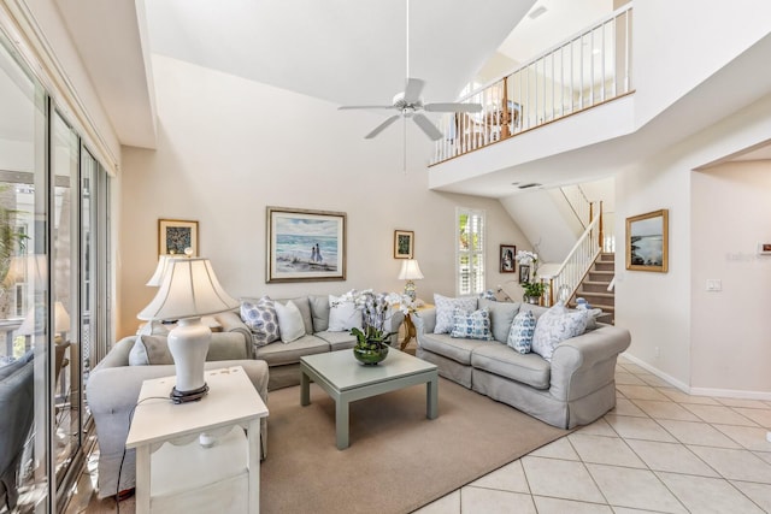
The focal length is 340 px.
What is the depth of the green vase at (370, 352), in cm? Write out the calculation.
Endpoints: (353, 354), (388, 351)
True size ~ 29.5 cm
Apparent size = sqrt((388 - 353)**2 + (354 - 351)**2) = 35 px
Distance from the camera = focal length * true size / apparent size = 340 * 29.5 / 35 = 286.6 cm
